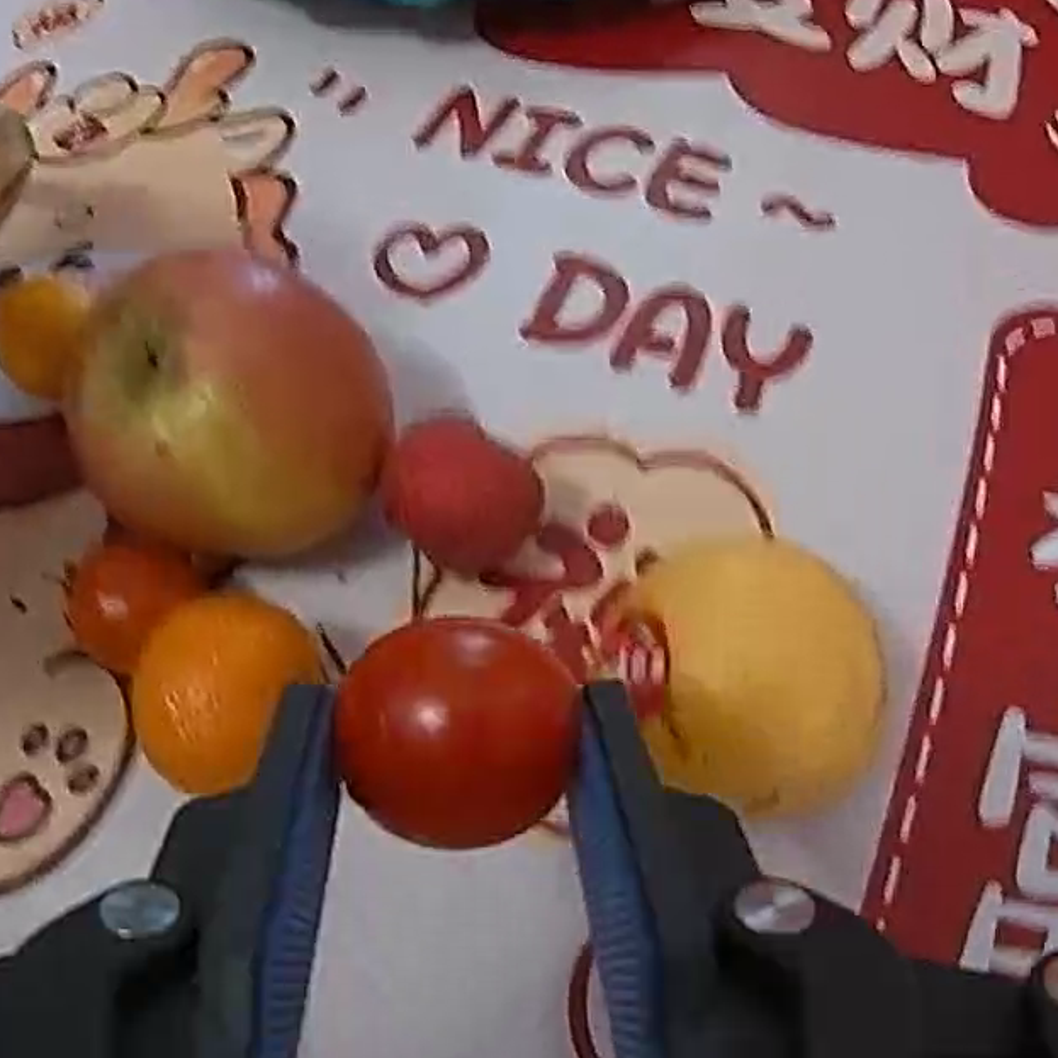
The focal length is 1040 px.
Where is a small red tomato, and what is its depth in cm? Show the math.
Pixel: (461, 715)
Edges: (335, 733), (576, 733)
Span in the image = 576 − 335 = 241 px
True span ≈ 2.7 cm
Distance = focal length × true span / span in the image = 1040 × 2.7 / 241 = 11.7 cm
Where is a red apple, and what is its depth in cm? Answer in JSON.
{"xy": [225, 401], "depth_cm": 18.8}
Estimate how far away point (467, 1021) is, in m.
0.173
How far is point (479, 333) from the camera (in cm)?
26.2
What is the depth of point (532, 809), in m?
0.112
